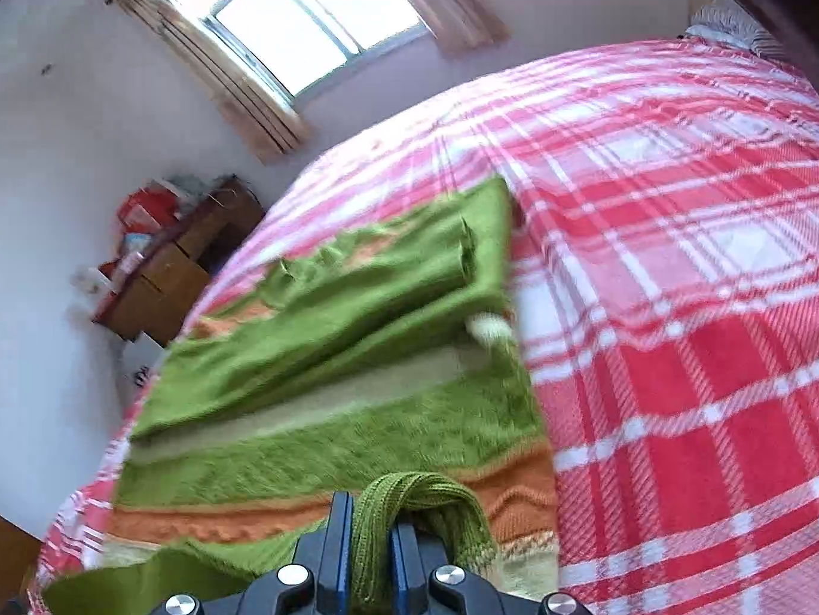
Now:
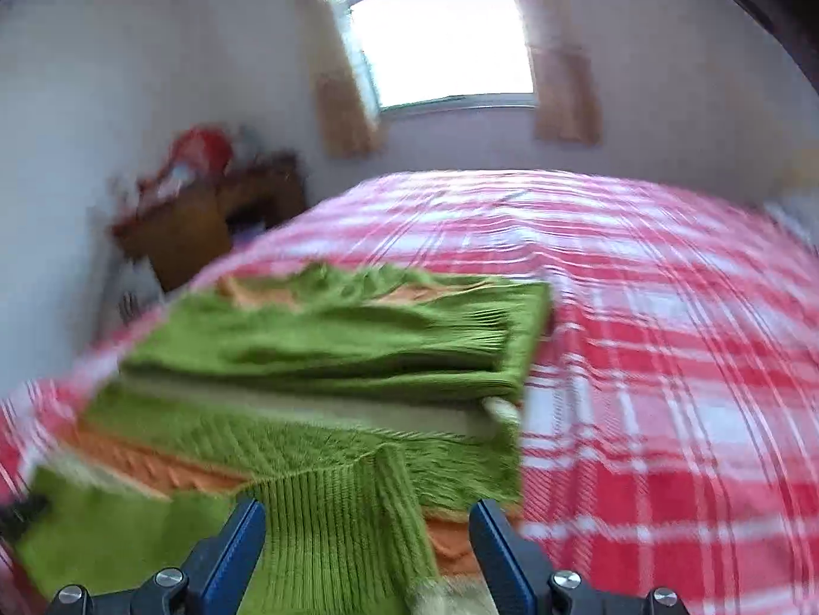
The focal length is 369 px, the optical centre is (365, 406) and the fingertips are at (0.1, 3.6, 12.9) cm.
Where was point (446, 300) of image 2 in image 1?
[403, 238]
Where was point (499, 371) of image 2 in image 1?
[472, 285]
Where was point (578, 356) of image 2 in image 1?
[557, 233]
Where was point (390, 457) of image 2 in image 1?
[387, 432]
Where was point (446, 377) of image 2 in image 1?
[419, 315]
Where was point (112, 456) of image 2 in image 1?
[147, 531]
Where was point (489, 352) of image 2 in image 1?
[457, 270]
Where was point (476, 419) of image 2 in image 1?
[466, 349]
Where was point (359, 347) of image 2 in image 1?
[332, 324]
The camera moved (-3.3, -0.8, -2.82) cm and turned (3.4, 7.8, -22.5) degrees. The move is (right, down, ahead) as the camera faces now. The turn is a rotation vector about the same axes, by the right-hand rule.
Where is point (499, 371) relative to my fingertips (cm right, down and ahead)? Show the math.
Match in image 1: (472, 285)
Lens distortion: small
With the camera's turn undone = (472, 285) rotated by (-3.4, -7.8, 22.5) degrees = (451, 350)
Disparity in x = 451 - 499 = -48 px
Pixels from centre = 451 - 365 = 86 px
Depth = (focal length · move right - pixels from centre · move ahead) / disparity = (369 · (-3.3) - 86 · (-2.82)) / (-48) = (-1217.7 - (-242.52)) / (-48) = -975.18 / (-48) = 20.3 cm
Right of the camera ≈ 7.8 cm
Down from the camera ≈ -2.1 cm
From the fingertips = (right, down, depth) - fingertips = (7.8, -2.1, 20.3) - (0.1, 3.6, 12.9) = (7.7, -5.7, 7.4) cm
Is that point where the fingertips would close? no
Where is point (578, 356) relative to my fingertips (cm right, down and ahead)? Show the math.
Match in image 1: (557, 233)
Lens distortion: too large to triangulate
Depth ≈ 21.5 cm
Right of the camera ≈ 14.3 cm
Down from the camera ≈ -3.4 cm
From the fingertips = (right, down, depth) - fingertips = (14.3, -3.4, 21.5) - (0.1, 3.6, 12.9) = (14.2, -7.0, 8.6) cm
Is that point where the fingertips would close? no
